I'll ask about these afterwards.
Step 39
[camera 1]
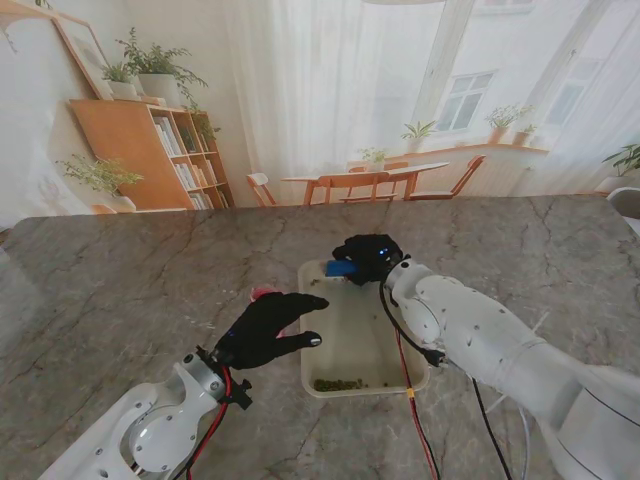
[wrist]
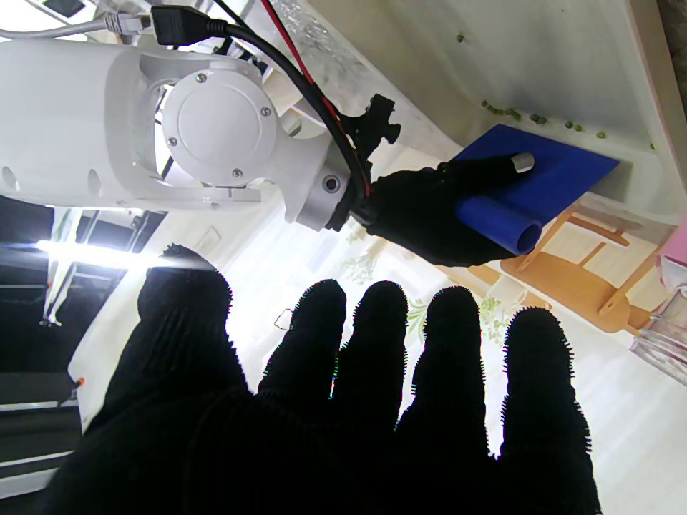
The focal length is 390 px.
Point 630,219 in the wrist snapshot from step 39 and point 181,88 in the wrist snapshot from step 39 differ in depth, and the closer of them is point 181,88 in the wrist snapshot from step 39.
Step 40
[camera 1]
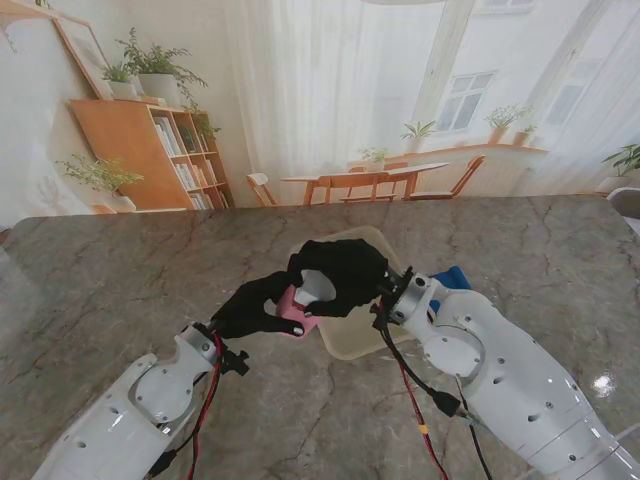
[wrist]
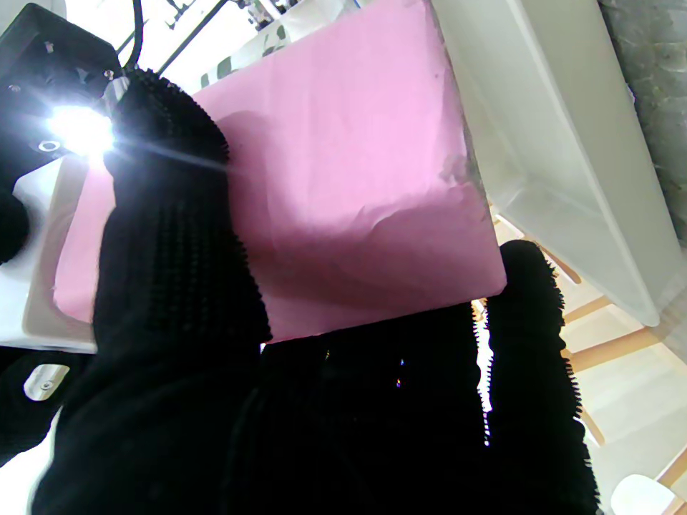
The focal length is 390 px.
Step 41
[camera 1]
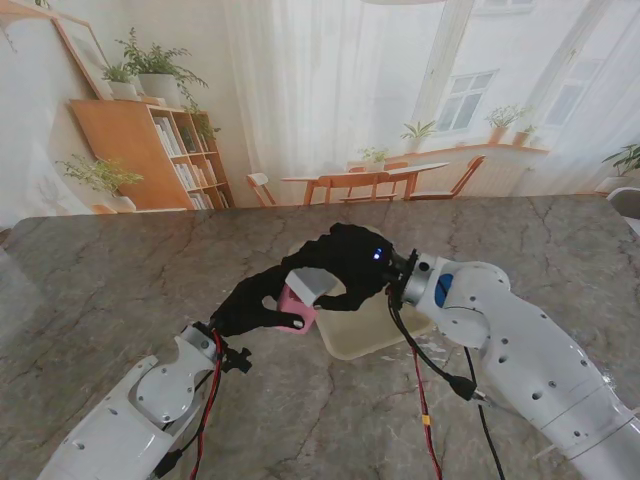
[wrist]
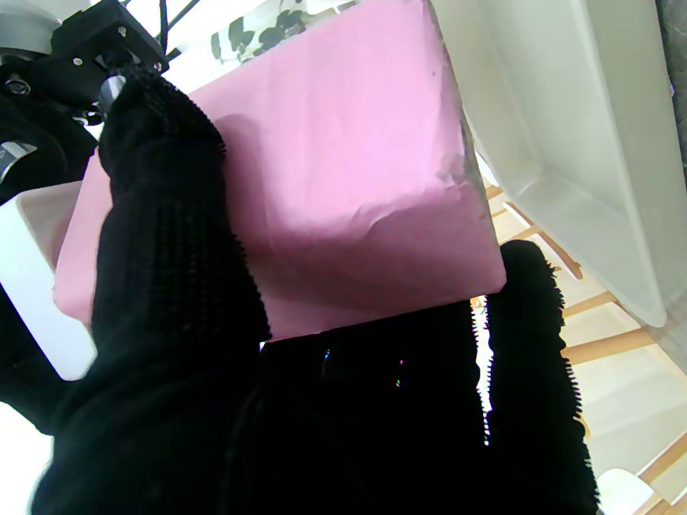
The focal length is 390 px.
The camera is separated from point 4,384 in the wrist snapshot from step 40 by 146mm.
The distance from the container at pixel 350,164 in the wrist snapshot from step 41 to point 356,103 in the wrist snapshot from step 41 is 16mm.
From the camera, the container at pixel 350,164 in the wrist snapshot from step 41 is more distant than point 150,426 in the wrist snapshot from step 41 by 30mm.
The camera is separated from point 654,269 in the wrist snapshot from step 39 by 443mm.
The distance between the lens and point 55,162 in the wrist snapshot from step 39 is 246mm.
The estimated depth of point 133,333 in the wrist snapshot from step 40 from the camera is 63mm.
